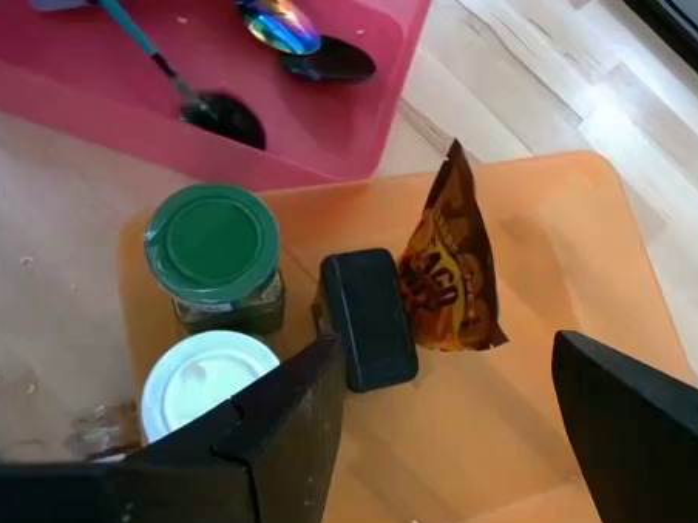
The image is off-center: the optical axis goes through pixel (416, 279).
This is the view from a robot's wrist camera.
Question: Using the camera axes x right, y up, z backward, what are the x, y, z coordinates of the brown snack packet in mm?
Answer: (13, 3, -217)

